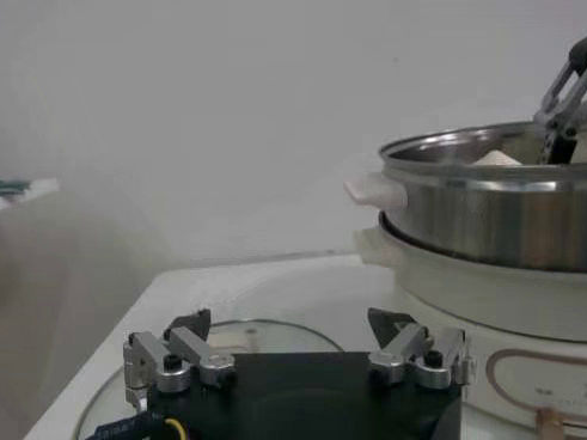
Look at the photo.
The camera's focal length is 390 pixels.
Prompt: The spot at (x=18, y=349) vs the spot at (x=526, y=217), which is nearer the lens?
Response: the spot at (x=526, y=217)

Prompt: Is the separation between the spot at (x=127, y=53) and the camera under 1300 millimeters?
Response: yes

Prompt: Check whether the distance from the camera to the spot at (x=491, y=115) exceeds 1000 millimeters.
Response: no

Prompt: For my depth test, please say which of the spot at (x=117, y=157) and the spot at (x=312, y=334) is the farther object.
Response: the spot at (x=117, y=157)

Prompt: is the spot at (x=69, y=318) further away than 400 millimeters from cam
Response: yes

